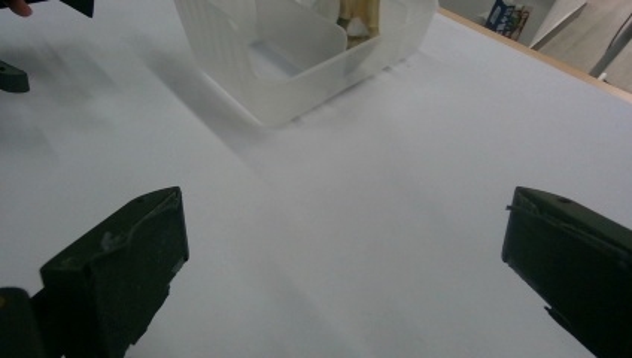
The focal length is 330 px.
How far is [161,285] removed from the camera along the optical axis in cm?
7.5

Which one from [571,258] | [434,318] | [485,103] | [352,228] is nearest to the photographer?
[571,258]

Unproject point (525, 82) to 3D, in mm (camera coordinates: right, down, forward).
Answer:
(219, -100, 335)

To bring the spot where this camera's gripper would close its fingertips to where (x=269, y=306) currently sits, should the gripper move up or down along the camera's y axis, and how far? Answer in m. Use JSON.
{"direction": "down", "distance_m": 0.067}

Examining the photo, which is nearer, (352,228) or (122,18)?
(352,228)

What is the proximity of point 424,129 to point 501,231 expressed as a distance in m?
0.105

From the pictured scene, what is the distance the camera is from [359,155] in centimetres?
25.9

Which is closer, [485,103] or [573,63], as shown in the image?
[485,103]

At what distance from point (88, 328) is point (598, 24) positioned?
2550 mm

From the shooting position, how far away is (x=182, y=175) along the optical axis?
23.9 centimetres

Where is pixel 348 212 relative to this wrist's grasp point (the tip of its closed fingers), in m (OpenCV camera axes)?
(0.014, 0.017, 0.115)

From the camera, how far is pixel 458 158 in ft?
0.864

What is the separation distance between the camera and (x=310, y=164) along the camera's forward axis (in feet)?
0.827

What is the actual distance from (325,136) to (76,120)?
0.209 metres

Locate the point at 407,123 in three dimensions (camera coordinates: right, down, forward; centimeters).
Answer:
(8.1, -4.9, 28.6)

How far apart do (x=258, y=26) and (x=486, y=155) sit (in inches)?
10.18

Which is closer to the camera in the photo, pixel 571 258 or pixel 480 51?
pixel 571 258

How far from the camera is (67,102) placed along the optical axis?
28.1 centimetres

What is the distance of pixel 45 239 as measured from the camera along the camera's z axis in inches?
8.01

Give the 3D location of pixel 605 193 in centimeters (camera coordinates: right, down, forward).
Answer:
(22.6, 1.1, 25.0)

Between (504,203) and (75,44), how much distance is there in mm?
434

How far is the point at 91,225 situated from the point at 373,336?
190 mm

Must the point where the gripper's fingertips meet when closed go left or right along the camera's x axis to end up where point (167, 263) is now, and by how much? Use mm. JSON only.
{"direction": "left", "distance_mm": 44}

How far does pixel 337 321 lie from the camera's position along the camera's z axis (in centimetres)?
18.3

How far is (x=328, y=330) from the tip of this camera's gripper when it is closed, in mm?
103

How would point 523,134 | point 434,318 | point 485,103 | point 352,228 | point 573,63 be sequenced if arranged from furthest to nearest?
point 573,63 > point 485,103 > point 523,134 > point 352,228 > point 434,318

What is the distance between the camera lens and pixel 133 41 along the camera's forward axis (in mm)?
346
